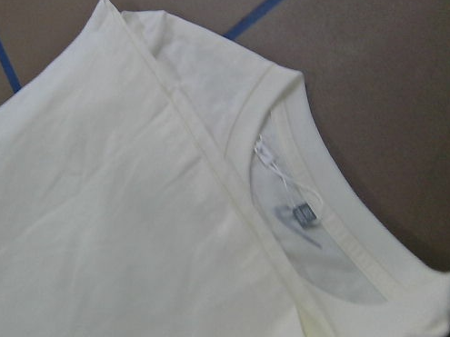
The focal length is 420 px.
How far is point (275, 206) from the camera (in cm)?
28.8
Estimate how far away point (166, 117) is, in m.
0.336
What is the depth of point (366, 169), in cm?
27.0
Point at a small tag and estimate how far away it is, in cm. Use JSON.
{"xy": [305, 213], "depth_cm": 27.8}
